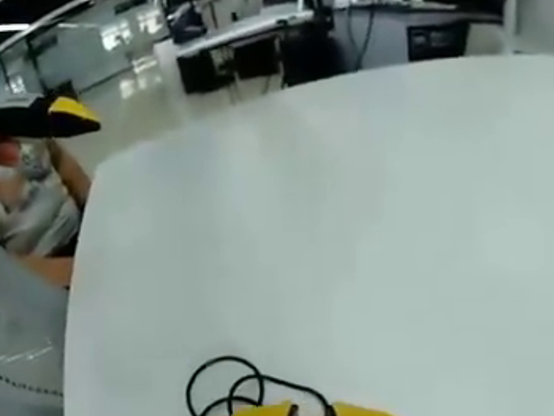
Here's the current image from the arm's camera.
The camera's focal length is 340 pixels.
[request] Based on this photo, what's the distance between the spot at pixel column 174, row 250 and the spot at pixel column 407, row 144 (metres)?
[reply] Approx. 0.244 metres.
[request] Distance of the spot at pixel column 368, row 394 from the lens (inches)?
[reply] Approx. 5.4 inches.
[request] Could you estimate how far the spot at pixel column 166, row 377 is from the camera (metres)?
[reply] Approx. 0.167 metres.
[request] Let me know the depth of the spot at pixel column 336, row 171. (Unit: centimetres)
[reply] Approx. 29.9 centimetres.
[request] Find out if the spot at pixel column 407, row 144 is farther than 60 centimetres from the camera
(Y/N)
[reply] N.
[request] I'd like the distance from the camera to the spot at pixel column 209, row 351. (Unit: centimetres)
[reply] Approx. 17.7 centimetres.
